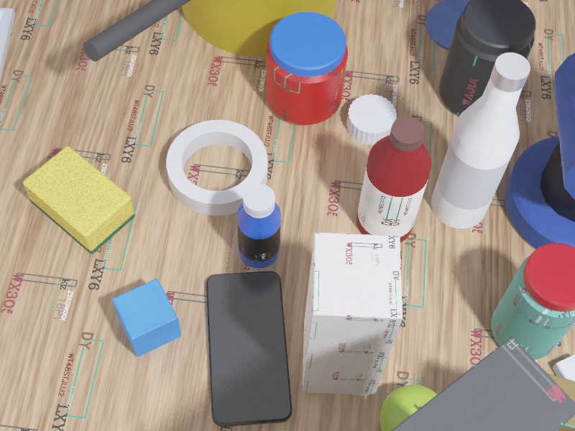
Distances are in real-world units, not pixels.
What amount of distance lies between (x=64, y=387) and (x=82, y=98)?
1.131 feet

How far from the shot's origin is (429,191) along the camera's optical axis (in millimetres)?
955

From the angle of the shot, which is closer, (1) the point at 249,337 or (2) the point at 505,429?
(2) the point at 505,429

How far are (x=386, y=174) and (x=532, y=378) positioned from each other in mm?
322

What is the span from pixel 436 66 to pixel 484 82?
0.370ft

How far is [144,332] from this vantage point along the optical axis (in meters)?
0.813

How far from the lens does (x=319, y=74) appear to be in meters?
0.919

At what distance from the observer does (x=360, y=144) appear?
983mm

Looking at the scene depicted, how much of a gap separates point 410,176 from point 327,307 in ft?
0.628

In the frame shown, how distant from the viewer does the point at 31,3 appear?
107.4 cm

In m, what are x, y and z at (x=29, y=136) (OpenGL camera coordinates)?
(-0.287, 0.088, -0.975)

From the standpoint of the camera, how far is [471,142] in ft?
2.666

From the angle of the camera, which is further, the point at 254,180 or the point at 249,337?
the point at 254,180

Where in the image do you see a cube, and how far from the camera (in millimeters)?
[147,317], 820 millimeters

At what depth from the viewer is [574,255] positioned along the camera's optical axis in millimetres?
774

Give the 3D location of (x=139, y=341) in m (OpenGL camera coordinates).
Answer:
(-0.138, -0.118, -0.822)

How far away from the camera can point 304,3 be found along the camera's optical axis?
983mm

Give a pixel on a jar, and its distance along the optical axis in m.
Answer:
[482,47], 0.904 m

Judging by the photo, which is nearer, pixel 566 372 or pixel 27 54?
pixel 566 372
